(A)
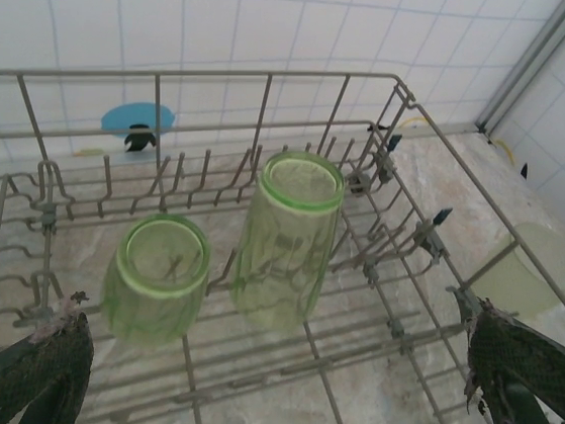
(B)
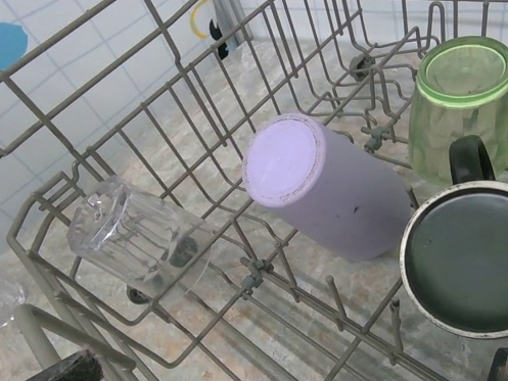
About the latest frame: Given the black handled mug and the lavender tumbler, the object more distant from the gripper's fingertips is the lavender tumbler.
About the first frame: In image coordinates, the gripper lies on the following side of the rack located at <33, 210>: right.
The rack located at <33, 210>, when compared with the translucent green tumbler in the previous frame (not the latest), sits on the left.
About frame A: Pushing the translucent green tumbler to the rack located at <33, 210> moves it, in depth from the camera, farther
